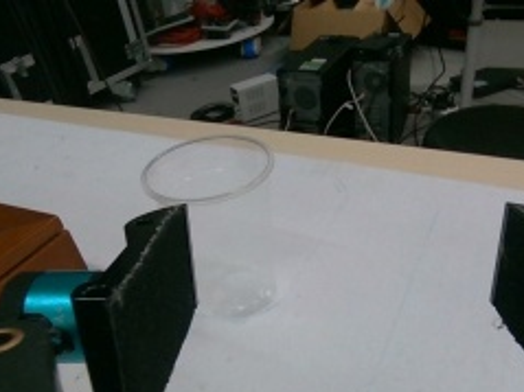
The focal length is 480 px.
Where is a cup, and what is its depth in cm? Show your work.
Location: (209, 174)
Endpoints: (207, 136), (210, 314)
Span in the image = sqrt((210 - 207)**2 + (314 - 136)**2) = 178 px
Real span ~ 10.7 cm
Distance = focal length * real span / span in the image = 480 * 10.7 / 178 = 28.9 cm
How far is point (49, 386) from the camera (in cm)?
6.1
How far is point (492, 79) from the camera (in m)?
2.18
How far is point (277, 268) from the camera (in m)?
0.33
